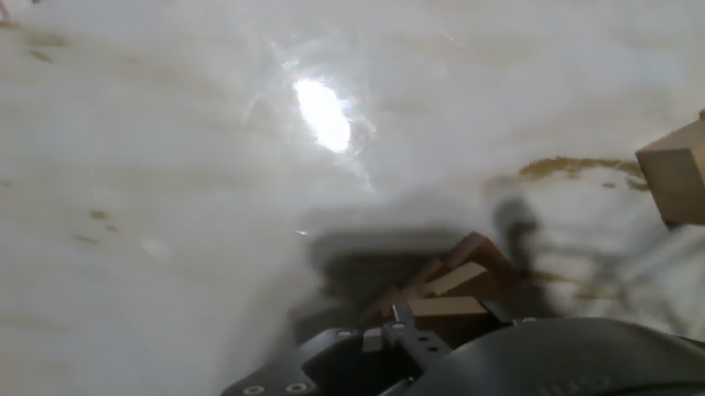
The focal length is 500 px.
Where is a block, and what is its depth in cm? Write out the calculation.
Location: (672, 158)
Edges: (670, 134), (670, 222)
Apparent span = 222 - 134 = 88 px
Real span ≈ 5.5 cm
Distance = focal length * real span / apparent span = 500 * 5.5 / 88 = 31.2 cm
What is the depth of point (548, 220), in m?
0.319
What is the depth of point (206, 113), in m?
0.300
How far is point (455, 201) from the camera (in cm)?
31.5
